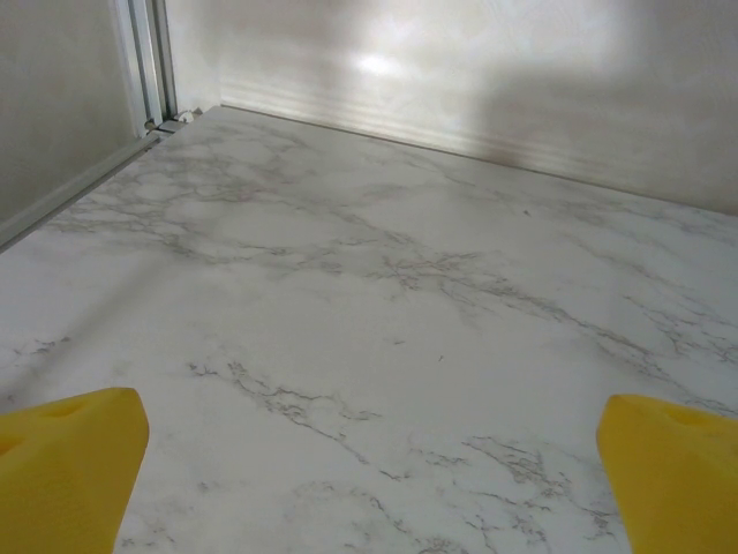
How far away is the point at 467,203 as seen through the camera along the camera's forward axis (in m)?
0.395

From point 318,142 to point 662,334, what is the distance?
1.103 ft

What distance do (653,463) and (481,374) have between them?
17.4cm

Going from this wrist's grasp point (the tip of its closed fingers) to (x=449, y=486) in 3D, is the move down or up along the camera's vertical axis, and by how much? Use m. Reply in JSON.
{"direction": "down", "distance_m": 0.063}

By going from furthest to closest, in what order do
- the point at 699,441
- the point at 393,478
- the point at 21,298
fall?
the point at 21,298, the point at 393,478, the point at 699,441

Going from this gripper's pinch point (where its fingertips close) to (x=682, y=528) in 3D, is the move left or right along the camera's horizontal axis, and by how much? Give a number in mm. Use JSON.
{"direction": "right", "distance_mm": 48}

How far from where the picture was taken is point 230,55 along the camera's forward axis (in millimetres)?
463

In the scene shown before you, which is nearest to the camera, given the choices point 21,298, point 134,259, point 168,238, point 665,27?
point 21,298

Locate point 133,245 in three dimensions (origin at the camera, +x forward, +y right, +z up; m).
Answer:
(0.291, -0.152, 0.019)

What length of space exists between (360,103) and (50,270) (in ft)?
1.061

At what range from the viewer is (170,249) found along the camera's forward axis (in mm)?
292

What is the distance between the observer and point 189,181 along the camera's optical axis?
0.360 metres

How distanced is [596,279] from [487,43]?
238mm

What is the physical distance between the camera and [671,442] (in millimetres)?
72

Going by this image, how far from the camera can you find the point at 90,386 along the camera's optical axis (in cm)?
21.0

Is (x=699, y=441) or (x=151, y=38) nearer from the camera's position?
(x=699, y=441)

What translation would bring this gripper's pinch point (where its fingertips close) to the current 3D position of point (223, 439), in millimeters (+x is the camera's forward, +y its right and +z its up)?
(103, -65, -43)

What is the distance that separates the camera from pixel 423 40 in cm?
42.0

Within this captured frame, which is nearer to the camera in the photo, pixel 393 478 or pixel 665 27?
pixel 393 478

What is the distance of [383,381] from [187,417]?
0.096 metres

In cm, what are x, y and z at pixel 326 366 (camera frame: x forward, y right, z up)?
(23.8, -2.1, -4.8)

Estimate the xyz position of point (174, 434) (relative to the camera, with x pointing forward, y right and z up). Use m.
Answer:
(0.197, -0.085, -0.070)

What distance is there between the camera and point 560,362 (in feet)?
0.862

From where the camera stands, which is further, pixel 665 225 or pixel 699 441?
pixel 665 225

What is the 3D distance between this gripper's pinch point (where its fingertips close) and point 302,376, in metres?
0.141

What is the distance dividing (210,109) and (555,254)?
37.4cm

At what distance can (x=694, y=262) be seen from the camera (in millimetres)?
373
